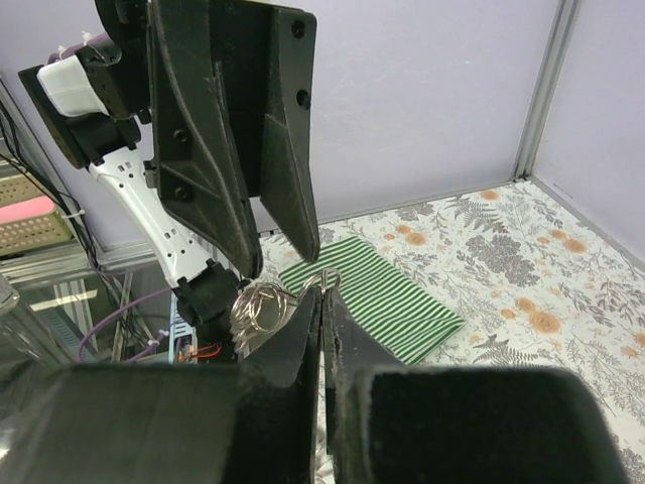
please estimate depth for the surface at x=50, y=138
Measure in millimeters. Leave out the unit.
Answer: 685
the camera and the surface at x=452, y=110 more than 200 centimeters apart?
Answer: no
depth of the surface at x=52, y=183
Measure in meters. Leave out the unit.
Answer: 0.722
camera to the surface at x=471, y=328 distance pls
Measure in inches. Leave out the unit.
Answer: 25.0
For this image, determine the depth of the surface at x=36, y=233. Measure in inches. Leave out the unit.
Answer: 33.5
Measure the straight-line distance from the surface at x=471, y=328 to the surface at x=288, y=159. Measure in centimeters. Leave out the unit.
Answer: 54.7
